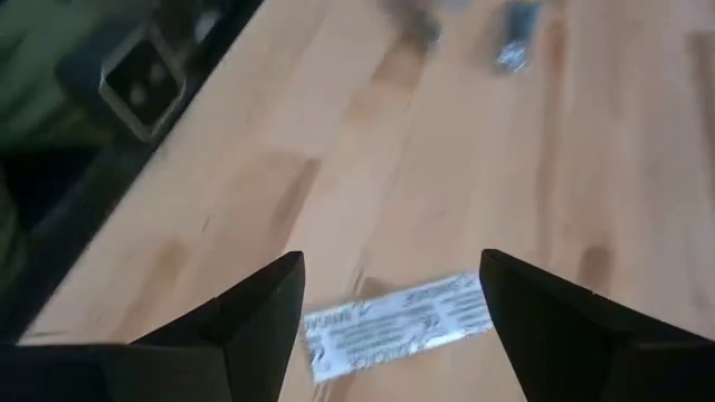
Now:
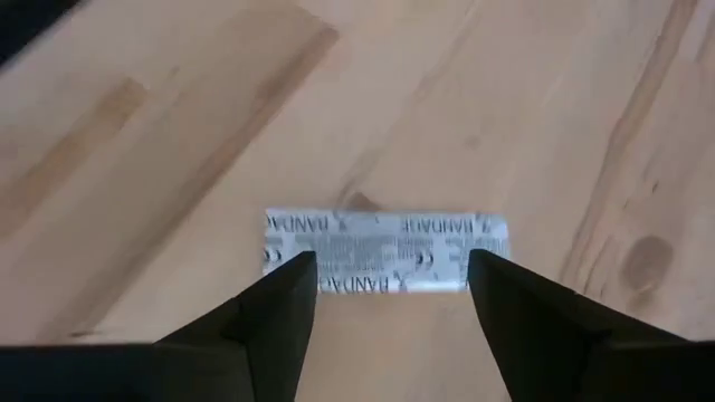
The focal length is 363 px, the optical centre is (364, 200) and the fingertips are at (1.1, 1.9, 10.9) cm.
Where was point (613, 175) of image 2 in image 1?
[548, 211]
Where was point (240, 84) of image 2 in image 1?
[258, 218]
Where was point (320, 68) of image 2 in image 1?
[313, 191]
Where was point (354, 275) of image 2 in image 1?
[381, 348]
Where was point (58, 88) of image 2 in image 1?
[126, 256]
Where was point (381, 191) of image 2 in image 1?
[383, 277]
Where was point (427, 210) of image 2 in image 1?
[421, 283]
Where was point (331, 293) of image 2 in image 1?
[368, 367]
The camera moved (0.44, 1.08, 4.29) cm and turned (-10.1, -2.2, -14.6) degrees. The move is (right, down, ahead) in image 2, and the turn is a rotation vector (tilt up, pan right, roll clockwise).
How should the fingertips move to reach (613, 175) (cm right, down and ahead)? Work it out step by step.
Match in image 1: (548, 211)
Lens distortion: small
Corrected for the turn = (548, 211) rotated by (10.1, 2.2, 14.6) degrees = (565, 196)
Parallax in x = 565 - 613 = -48 px
Pixels from centre = 565 - 364 = 201 px
Depth = (focal length · move right - pixels from centre · move ahead) / parallax = (363 · 0.44 - 201 · 4.29) / (-48) = (159.72 - 862.29) / (-48) = -702.57 / (-48) = 14.6 cm
Right of the camera = (x - centre x) · depth / focal length = (613 - 364) · 14.6 / 363 = 10.0 cm
Down from the camera = (y - centre y) · depth / focal length = (175 - 200) · 14.6 / 363 = -1.0 cm
Offset = (right, down, depth) - fingertips = (10.0, -1.0, 14.6) - (1.1, 1.9, 10.9) = (8.9, -2.9, 3.7) cm
Would closing now pinch that exact spot? no
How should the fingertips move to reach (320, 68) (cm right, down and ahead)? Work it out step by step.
Match in image 1: (313, 191)
Lens distortion: small
Corrected for the turn = (313, 191) rotated by (10.1, 2.2, 14.6) degrees = (338, 116)
Parallax in y = 116 - 68 = 48 px
Pixels from centre = 116 - 200 = -84 px
Depth = (focal length · move down - pixels from centre · move ahead) / parallax = (363 · 1.08 - (-84) · 4.29) / 48 = (392.04 - (-360.36)) / 48 = 752.4 / 48 = 15.7 cm
Right of the camera = (x - centre x) · depth / focal length = (320 - 364) · 15.7 / 363 = -1.9 cm
Down from the camera = (y - centre y) · depth / focal length = (68 - 200) · 15.7 / 363 = -5.7 cm
Offset = (right, down, depth) - fingertips = (-1.9, -5.7, 15.7) - (1.1, 1.9, 10.9) = (-3.0, -7.6, 4.8) cm
Would closing now pinch that exact spot? no
